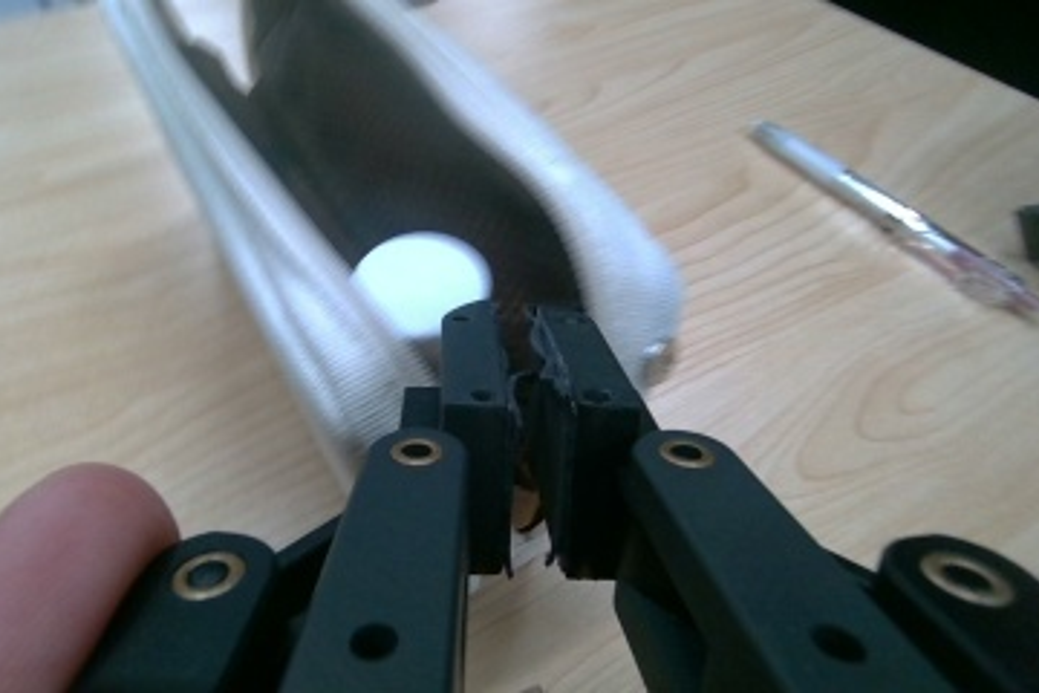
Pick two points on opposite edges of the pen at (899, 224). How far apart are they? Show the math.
Physical size ≈ 14.3 cm
Edges: (754, 128), (1028, 310)
Apparent size = √((1028 − 754)² + (310 − 128)²) = 329 px
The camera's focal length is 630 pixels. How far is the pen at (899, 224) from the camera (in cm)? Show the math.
Depth = focal length × physical size ÷ apparent size = 630 × 14.3 ÷ 329 = 27.4 cm
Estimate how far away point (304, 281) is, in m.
0.126
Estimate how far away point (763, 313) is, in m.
0.248
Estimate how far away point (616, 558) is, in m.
0.084
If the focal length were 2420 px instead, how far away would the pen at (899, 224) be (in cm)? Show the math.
Depth = focal length × physical size ÷ apparent size = 2420 × 14.3 ÷ 329 = 105.2 cm
